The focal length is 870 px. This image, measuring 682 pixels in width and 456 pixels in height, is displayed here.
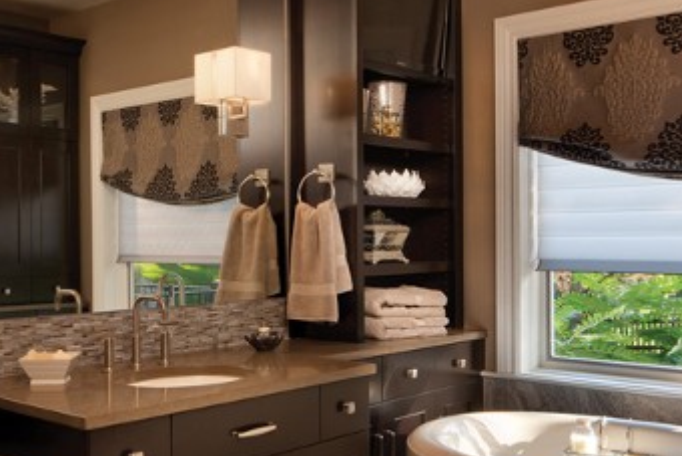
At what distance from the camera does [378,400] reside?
3.01 m

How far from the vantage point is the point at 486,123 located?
364cm

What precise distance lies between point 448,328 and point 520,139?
82cm

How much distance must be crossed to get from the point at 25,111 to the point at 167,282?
0.74 metres

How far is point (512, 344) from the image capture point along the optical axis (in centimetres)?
353

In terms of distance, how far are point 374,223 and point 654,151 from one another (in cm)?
104

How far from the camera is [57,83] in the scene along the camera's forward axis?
254cm

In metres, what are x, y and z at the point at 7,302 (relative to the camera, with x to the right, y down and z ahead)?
(-0.95, 0.21, 2.39)

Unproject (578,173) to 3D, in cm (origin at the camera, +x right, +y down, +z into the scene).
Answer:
(93, -21, 345)

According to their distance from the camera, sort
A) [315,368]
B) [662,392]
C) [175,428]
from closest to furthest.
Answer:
[175,428] < [315,368] < [662,392]

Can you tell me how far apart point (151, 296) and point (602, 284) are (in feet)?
5.85

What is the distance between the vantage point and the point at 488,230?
3.62 metres

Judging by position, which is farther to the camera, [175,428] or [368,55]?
[368,55]

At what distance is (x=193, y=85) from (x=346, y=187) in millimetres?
658

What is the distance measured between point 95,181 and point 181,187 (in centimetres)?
39

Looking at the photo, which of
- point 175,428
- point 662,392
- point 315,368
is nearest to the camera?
point 175,428

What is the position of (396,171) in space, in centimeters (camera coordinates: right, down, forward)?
(22, -23, 354)

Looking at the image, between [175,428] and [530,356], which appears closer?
[175,428]

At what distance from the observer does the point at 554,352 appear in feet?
11.8

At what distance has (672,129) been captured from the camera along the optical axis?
314 centimetres

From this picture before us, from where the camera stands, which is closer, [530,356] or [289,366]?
[289,366]

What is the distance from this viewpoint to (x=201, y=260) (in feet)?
9.85

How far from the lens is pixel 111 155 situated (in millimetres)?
2692
